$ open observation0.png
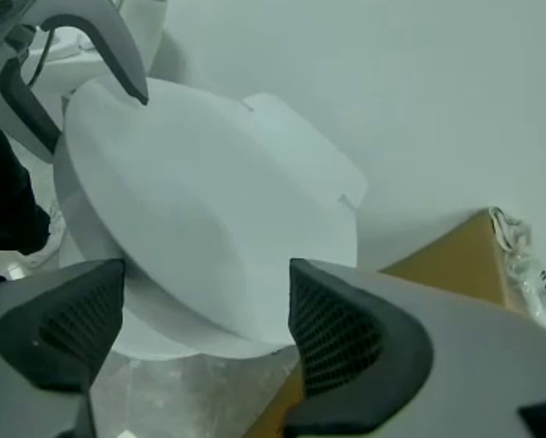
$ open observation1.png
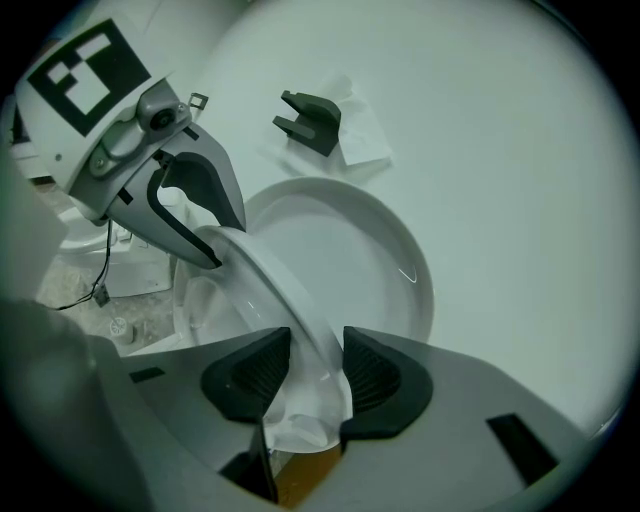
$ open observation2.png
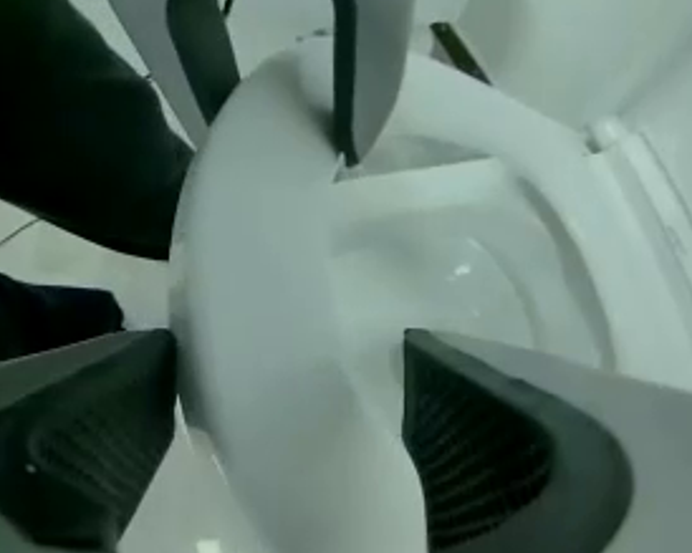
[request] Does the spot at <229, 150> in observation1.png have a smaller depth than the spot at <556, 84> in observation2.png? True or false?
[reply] True
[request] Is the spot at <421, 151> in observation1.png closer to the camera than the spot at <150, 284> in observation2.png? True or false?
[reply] True
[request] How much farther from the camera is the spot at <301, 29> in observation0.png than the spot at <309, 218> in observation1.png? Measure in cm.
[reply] 37.0
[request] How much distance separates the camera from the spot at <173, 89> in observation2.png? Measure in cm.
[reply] 12.5
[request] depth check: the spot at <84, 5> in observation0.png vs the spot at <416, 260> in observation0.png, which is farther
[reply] spot at <416, 260> in observation0.png
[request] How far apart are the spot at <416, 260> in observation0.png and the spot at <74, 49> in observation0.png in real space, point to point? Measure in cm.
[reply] 130.4
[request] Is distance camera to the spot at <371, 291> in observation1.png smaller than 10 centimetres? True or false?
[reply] False
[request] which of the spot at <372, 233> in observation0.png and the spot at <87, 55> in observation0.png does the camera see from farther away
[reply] spot at <372, 233> in observation0.png
